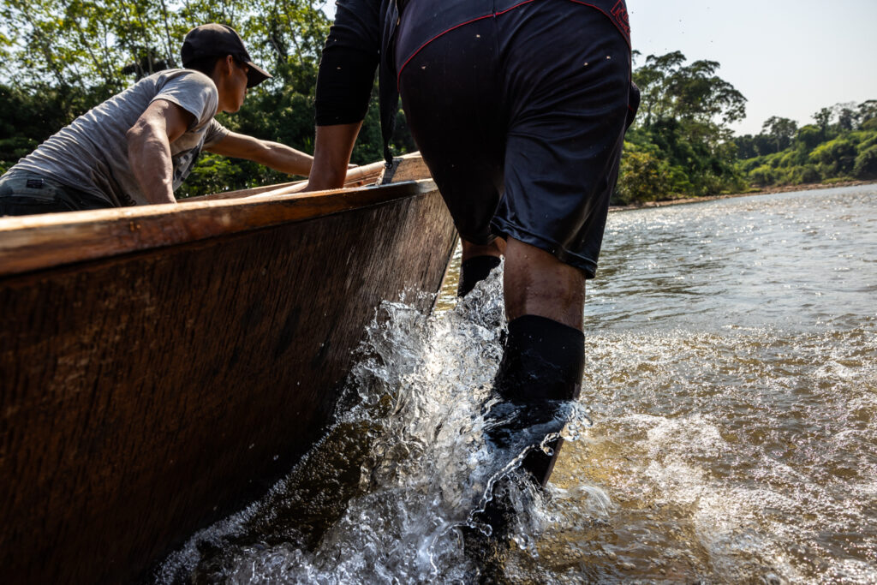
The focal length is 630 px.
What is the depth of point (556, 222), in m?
0.93
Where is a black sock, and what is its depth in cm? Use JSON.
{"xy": [539, 379], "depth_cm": 95.1}
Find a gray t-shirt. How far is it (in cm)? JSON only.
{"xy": [108, 141], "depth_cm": 161.2}
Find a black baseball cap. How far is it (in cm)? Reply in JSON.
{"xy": [219, 48], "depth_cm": 185.0}
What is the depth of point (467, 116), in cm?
103.3
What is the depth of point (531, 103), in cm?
96.3
